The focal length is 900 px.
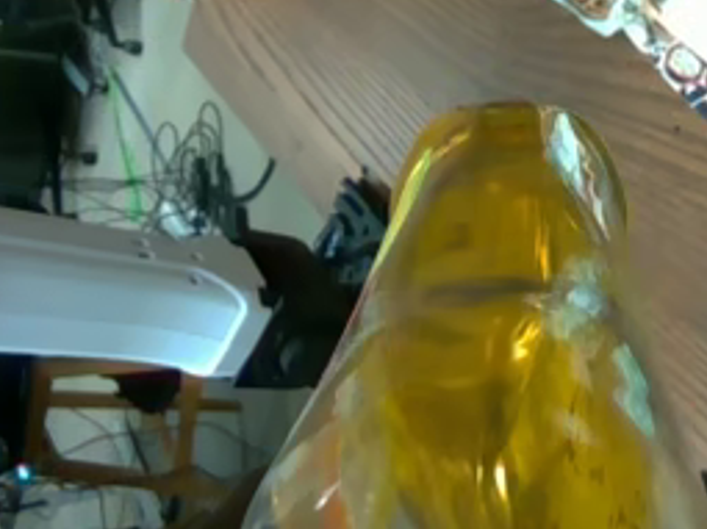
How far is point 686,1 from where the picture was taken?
40.3 centimetres

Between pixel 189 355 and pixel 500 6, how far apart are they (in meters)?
0.292

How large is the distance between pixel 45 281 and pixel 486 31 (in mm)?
316

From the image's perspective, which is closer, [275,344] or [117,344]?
[117,344]

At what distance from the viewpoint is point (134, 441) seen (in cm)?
222.4

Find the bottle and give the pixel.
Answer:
(505, 358)

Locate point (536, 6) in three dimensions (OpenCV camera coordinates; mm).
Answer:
(115, -162, 546)

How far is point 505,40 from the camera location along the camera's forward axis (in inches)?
22.52

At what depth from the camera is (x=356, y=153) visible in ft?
2.379

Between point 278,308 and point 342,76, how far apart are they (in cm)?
29.5

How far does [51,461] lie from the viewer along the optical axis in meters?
1.994

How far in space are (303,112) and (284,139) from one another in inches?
1.62

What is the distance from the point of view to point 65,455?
214.3cm

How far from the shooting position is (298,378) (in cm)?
54.4

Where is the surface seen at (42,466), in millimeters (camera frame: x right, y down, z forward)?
(-603, 398, 1962)

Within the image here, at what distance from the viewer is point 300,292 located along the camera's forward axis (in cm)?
52.5
